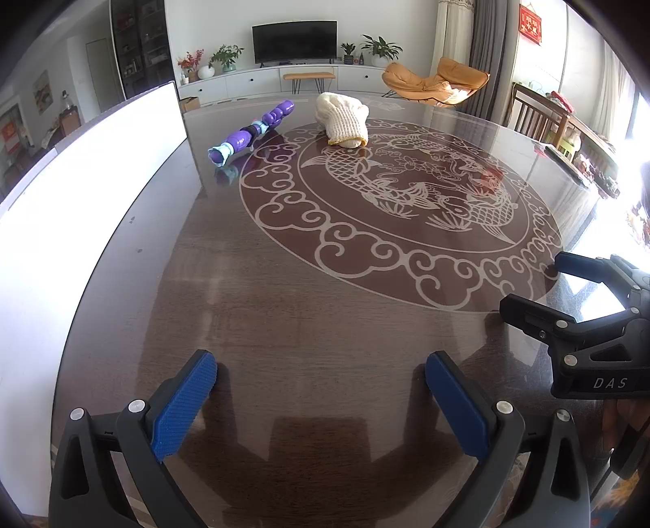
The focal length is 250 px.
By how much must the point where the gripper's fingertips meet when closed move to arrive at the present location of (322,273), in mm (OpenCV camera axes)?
(2, -40, 17)

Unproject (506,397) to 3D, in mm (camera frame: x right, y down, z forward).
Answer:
(103, 63, 98)

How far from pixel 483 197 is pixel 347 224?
0.16 metres

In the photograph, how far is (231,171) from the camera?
223 millimetres

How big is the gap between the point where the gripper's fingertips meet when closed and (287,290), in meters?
0.04

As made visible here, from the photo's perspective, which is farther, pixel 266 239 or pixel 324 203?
pixel 324 203

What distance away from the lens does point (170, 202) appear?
0.20 m

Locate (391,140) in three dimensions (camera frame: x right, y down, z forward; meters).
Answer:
(0.091, -0.177, 0.269)

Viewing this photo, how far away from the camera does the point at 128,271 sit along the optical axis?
0.494 ft

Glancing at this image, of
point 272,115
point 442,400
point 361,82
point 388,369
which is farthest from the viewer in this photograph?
point 361,82

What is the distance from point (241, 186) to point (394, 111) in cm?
34.0

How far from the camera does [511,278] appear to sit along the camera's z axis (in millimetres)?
144

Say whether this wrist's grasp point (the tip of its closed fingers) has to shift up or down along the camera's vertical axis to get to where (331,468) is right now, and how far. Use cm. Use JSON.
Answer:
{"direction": "down", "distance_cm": 4.6}

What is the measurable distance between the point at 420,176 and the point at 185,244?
0.22m

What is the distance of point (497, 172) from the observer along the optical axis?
0.805 feet

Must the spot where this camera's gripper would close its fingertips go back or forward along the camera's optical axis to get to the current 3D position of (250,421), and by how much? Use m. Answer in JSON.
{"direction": "back", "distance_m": 0.032}

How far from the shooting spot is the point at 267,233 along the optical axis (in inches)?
6.59

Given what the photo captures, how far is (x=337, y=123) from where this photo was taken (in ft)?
0.78

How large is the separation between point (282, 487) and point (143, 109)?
358 millimetres

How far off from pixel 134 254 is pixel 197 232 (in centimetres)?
5.9

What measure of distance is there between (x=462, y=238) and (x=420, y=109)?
407 millimetres

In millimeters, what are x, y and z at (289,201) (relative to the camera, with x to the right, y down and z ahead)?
(-23, -63, 189)

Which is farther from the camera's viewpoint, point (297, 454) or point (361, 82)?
point (361, 82)

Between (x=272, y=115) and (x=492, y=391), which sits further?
(x=272, y=115)

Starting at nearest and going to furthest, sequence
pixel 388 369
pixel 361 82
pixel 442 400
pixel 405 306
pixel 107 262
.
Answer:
pixel 442 400
pixel 388 369
pixel 405 306
pixel 107 262
pixel 361 82

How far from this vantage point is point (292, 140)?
26.4 cm

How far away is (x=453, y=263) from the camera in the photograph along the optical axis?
0.498ft
